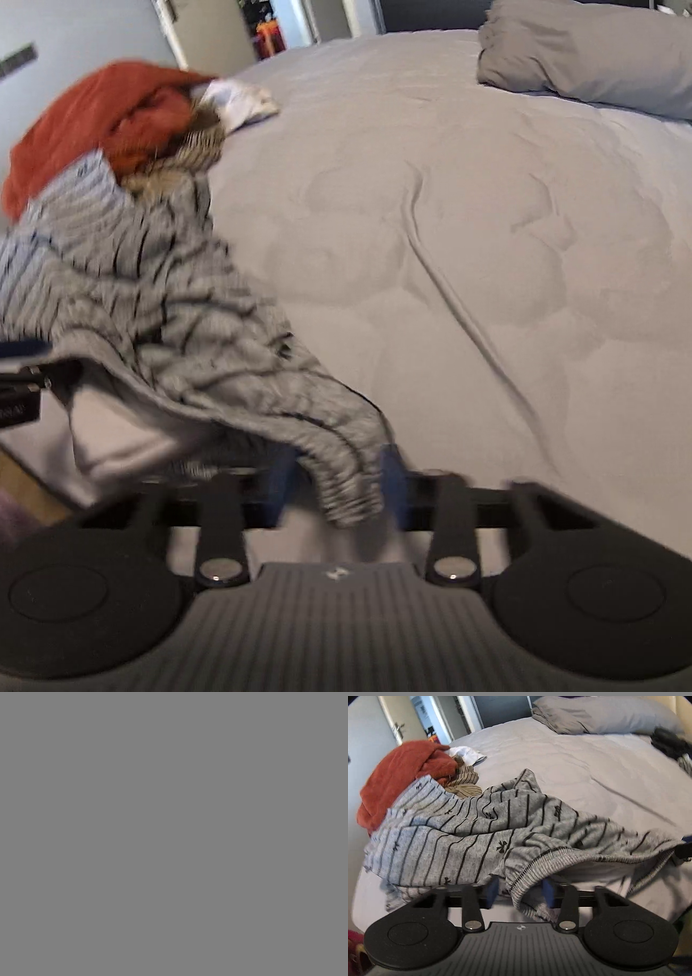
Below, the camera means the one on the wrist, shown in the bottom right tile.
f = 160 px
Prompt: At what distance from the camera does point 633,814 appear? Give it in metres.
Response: 0.26

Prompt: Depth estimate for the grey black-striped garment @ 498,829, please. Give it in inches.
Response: 9

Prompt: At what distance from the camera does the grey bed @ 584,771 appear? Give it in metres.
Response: 0.38

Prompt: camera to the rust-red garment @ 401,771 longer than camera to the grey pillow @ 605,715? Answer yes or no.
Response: no

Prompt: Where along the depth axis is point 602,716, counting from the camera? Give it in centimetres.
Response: 54

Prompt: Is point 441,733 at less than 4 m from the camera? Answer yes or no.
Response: yes

